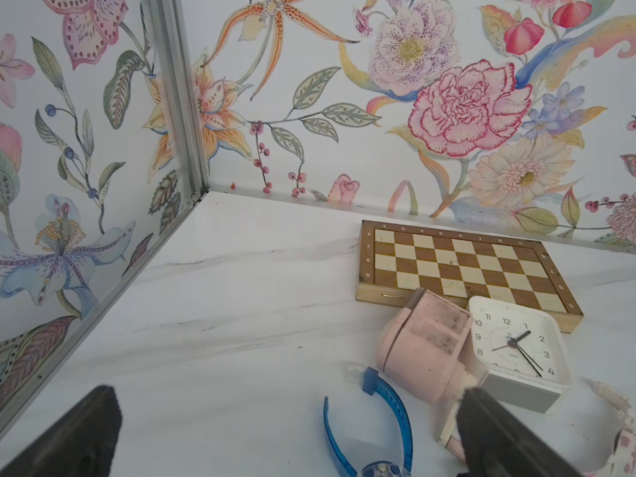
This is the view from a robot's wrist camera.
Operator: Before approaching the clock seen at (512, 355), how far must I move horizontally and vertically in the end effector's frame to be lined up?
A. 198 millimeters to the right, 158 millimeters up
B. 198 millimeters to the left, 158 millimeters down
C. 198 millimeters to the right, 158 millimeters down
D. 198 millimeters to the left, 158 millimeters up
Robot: C
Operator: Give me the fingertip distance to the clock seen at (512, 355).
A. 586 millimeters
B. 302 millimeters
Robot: B
